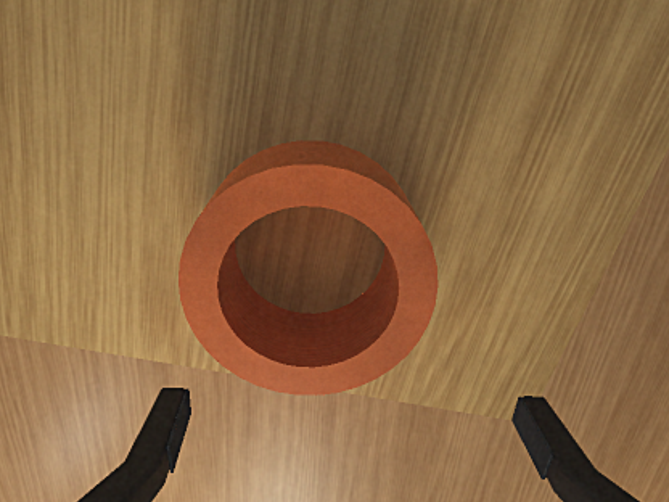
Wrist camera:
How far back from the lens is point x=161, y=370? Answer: Maybe 28.0 cm.
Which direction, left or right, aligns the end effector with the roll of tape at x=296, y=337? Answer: My answer: left.
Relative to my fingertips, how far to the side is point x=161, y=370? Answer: 10.0 cm left, approximately.
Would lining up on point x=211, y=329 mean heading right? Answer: no
